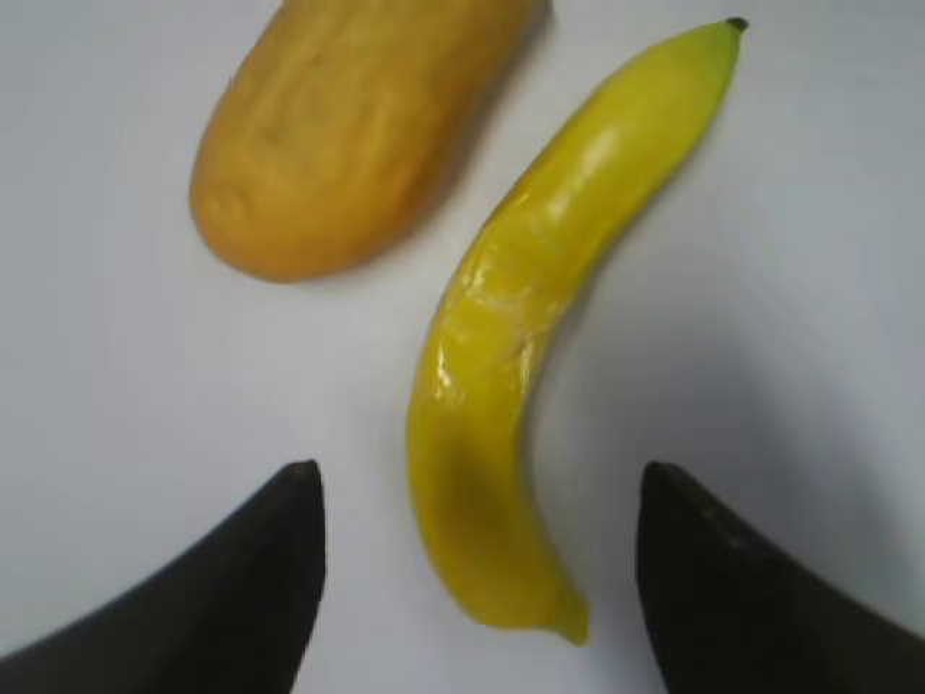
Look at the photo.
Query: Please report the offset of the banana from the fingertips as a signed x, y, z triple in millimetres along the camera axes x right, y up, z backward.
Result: 8, 27, -60
